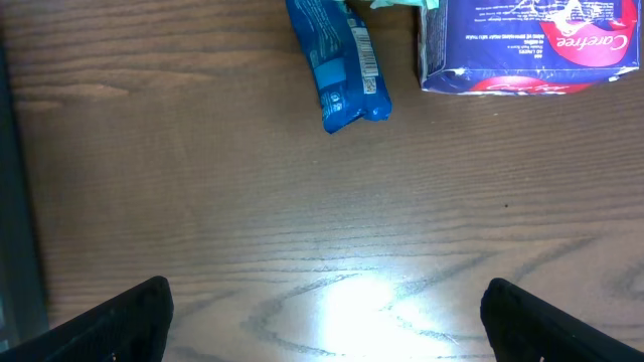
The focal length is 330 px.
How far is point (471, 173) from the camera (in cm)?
26.7
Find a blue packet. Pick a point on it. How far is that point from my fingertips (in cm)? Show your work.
Where the fingertips would meet: pixel (321, 297), depth ≈ 9.5 cm
Blue packet: pixel (329, 26), depth ≈ 23.3 cm
Ahead = object depth − fingertip depth = 23.3 − 9.5 = 13.8 cm
Right of the fingertips ≈ 0.5 cm
Down from the fingertips ≈ -14.5 cm
Distance = √(ahead² + right² + down²) = √(13.8² + 0.5² + (-14.5)²) = 20.0 cm
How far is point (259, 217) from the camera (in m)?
0.277
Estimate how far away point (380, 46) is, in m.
0.264
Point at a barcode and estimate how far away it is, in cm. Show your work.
Location: (363, 41)
Edge pixels: (360, 28), (371, 75)
Size in the image = √((371 − 360)² + (75 − 28)²) = 48 px
Actual size ≈ 3.5 cm
Depth = focal length × actual size / size in the image = 330 × 3.5 / 48 = 24.1 cm
